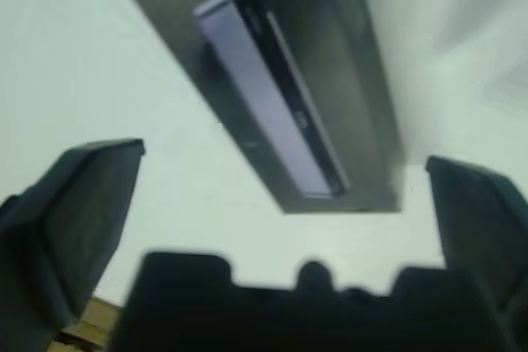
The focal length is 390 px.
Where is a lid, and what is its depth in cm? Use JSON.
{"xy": [281, 29], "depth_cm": 10.6}
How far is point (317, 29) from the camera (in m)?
0.10
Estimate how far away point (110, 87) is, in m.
0.18
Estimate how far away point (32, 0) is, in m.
0.15
